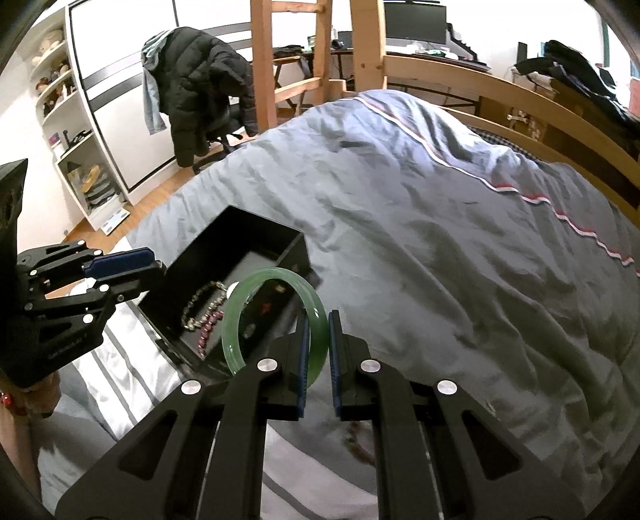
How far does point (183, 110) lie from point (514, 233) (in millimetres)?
1421

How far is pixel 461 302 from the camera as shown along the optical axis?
0.25 metres

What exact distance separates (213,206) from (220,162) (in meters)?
0.10

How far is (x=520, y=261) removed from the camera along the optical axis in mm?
245

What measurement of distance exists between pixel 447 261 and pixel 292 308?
191mm

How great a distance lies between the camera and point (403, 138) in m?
0.41

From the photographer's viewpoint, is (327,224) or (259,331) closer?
(259,331)

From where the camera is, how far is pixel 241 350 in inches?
8.97

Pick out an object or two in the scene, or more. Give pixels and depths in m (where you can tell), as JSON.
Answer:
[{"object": "green jade bangle", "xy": [236, 344]}, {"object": "box", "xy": [280, 240], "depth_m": 0.292}]

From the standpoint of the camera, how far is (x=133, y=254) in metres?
0.15

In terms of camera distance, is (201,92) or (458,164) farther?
(201,92)

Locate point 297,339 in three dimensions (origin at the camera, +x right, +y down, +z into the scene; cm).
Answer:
(-0.9, 3.3, 9.5)

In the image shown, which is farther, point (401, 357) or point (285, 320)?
point (285, 320)

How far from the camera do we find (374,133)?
40.8 centimetres

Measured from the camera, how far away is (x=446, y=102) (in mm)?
1429

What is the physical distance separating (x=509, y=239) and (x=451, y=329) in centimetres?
16.8

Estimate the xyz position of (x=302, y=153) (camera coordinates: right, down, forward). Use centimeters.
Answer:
(-3.1, -17.7, 39.0)

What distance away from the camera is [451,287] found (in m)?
0.26
